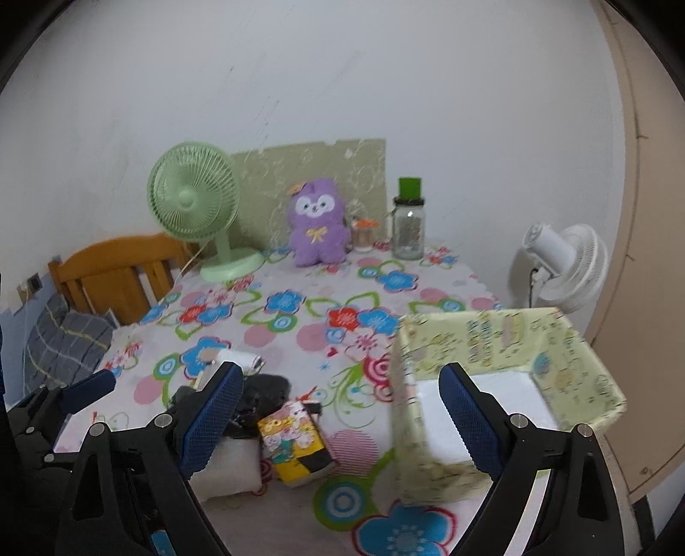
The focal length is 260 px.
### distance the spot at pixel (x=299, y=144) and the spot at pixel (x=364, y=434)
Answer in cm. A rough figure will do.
64 cm

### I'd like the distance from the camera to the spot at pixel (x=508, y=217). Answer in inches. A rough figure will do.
27 in

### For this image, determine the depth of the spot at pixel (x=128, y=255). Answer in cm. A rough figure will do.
68 cm

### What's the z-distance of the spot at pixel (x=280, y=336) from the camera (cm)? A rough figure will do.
39 cm

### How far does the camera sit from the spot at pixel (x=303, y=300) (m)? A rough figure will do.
0.47 m

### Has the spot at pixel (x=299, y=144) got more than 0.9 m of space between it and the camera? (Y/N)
N

